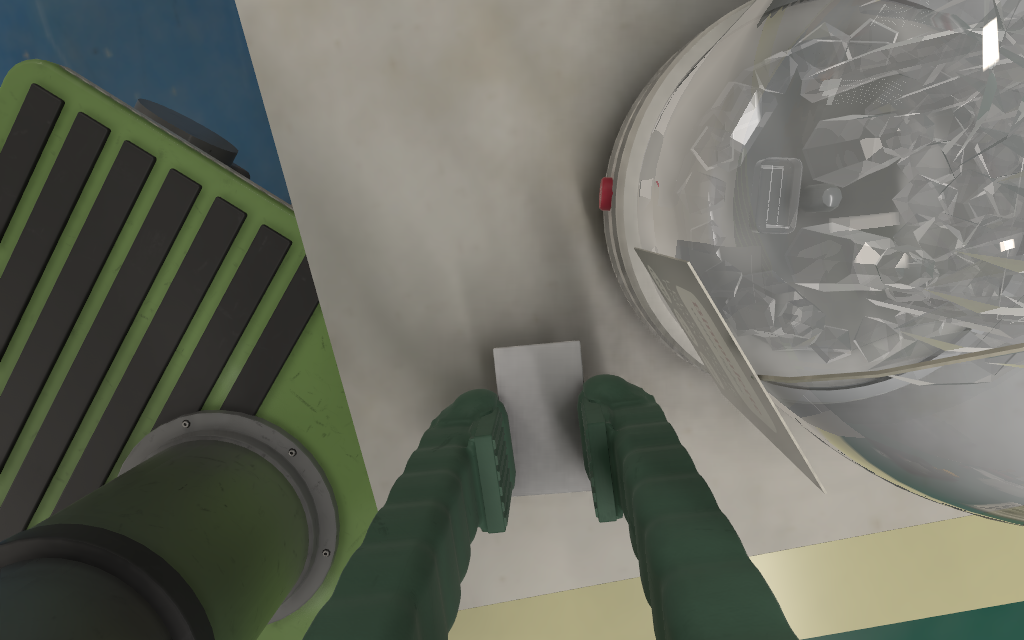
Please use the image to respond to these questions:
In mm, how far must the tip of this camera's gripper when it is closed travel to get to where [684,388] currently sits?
75

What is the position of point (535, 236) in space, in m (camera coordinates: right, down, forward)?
(0.010, -0.035, 0.264)

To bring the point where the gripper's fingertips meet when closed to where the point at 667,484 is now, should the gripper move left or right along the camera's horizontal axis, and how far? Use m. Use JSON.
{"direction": "right", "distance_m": 0.024}

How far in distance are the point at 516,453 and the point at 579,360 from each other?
42 millimetres

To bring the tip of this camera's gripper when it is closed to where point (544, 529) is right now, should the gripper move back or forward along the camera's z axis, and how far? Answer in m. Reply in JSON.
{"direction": "forward", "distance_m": 0.054}

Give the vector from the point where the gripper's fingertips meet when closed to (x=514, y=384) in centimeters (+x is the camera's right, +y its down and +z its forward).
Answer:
(-1.2, -2.0, 0.4)

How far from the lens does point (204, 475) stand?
45.3 cm

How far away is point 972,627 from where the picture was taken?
28.0 cm

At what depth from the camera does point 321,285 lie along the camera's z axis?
272 millimetres

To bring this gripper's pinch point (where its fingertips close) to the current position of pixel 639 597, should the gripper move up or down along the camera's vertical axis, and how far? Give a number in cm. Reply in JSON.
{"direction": "down", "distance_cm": 8.2}

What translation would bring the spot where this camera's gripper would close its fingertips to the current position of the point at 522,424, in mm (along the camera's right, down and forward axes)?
(-9, -5, 6)

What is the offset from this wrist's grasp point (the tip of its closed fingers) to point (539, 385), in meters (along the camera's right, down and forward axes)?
(-0.002, -0.020, 0.003)

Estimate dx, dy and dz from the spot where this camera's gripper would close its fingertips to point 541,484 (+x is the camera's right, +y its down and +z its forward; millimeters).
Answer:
(-1, 18, 8)

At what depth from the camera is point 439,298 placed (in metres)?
0.270

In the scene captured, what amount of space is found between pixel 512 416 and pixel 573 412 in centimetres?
2.3

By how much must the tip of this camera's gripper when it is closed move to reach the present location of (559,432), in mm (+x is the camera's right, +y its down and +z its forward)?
(5, -2, 5)

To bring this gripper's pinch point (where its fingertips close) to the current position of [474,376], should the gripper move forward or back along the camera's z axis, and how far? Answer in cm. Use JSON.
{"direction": "forward", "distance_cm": 4.5}

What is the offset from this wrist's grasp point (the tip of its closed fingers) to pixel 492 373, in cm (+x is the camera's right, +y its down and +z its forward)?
(-2.1, -2.1, 4.4)

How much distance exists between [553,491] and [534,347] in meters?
0.055

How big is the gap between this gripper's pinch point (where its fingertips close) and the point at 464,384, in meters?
0.059
